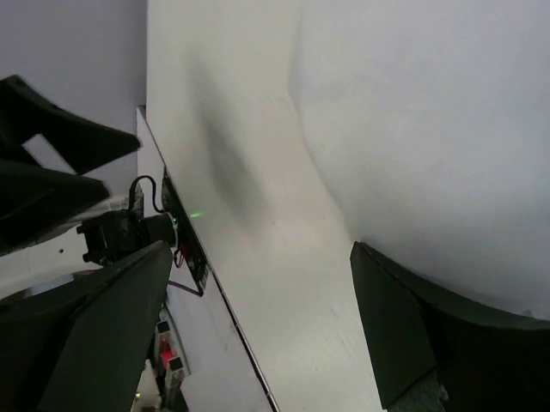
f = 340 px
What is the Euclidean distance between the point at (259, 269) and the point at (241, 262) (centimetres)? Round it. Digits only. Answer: 5
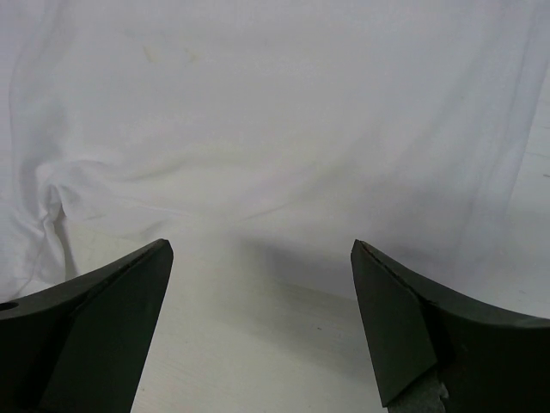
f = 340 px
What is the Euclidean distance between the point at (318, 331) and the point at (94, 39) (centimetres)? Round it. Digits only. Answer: 27
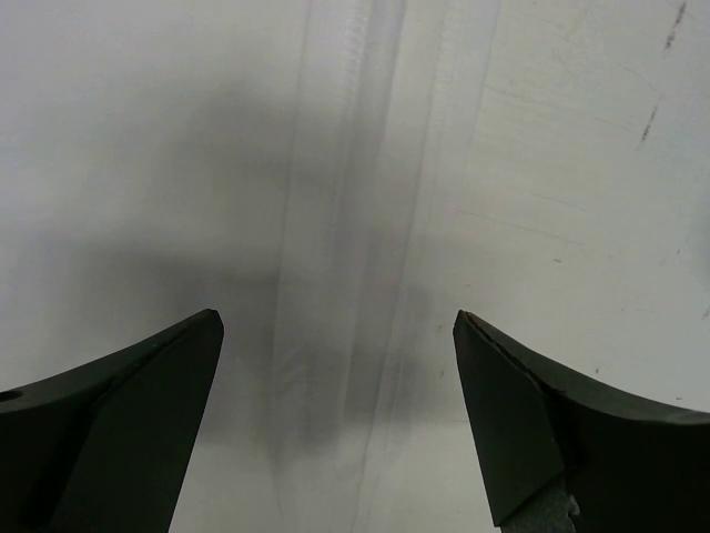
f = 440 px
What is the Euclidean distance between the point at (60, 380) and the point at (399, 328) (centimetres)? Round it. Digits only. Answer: 12
